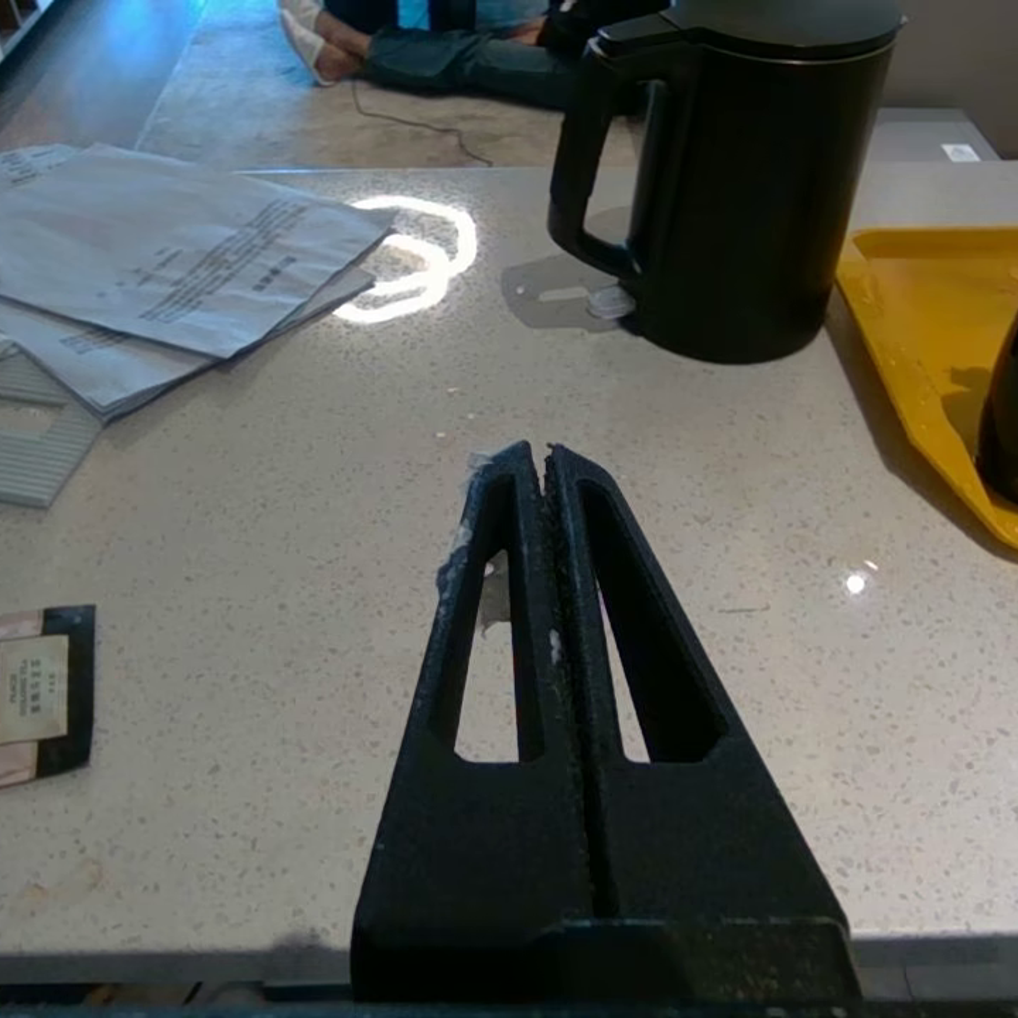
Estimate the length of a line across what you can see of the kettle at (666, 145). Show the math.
Physical span ≈ 16.9 cm
Endpoints: (564, 118), (852, 195)
Span in pixels = sqrt((852 - 564)^2 + (195 - 118)^2) = 298 px
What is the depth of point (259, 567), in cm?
46.1
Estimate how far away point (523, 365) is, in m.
0.57
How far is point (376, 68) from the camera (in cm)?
275.9
